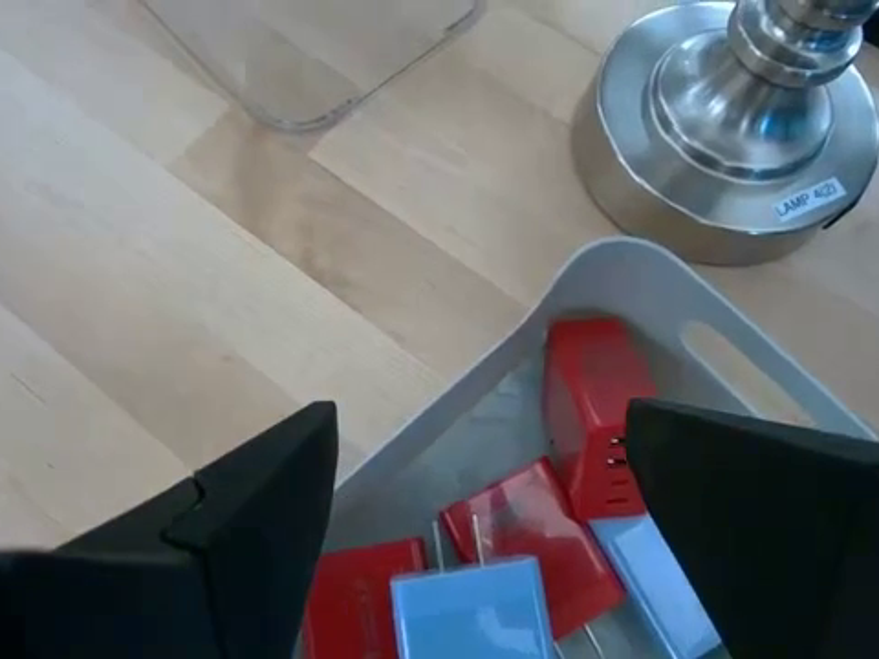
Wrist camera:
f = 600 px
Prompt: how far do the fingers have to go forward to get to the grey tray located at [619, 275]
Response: 3.7 inches ahead.

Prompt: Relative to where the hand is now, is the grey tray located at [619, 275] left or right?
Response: Right, I think.

